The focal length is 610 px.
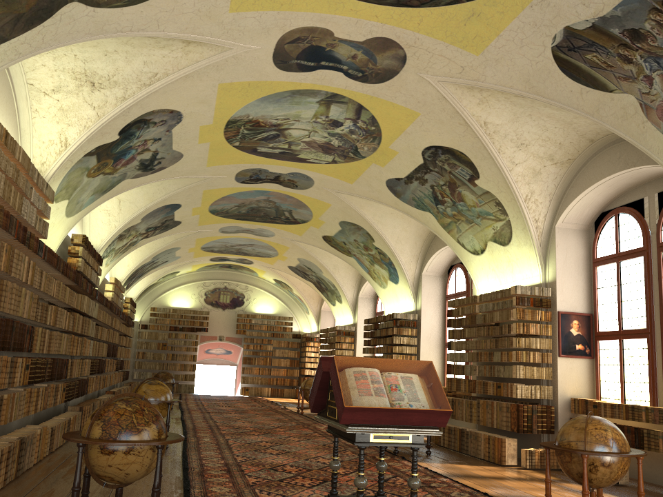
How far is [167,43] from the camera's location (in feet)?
33.5

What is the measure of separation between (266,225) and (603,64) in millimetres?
17063

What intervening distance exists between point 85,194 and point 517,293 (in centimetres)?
1003

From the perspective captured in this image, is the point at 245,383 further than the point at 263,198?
Yes

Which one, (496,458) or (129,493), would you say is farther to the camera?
(496,458)

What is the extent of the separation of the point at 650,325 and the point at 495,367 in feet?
11.3

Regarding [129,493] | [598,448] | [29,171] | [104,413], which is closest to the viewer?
[104,413]

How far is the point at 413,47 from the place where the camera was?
10.8 meters

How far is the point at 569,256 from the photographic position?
1386cm

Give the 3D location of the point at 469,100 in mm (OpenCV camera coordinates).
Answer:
(2684, -2872, 11997)

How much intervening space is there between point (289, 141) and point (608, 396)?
9.49 m

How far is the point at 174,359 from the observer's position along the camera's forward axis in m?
35.1

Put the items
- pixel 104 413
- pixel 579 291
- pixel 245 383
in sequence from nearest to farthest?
1. pixel 104 413
2. pixel 579 291
3. pixel 245 383

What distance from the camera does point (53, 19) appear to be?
25.5 ft

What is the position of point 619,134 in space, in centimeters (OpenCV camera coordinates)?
(480, -190, 1029)

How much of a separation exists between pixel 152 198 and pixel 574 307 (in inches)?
484

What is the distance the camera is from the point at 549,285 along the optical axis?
45.6 feet

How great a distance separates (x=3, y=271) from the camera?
8746 millimetres

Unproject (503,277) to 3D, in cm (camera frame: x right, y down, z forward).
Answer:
(439, 74, 1568)

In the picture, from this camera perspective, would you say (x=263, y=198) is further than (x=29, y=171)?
Yes

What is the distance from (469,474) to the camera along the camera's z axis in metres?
11.4

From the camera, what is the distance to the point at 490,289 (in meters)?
16.3

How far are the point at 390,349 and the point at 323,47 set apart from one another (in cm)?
1252
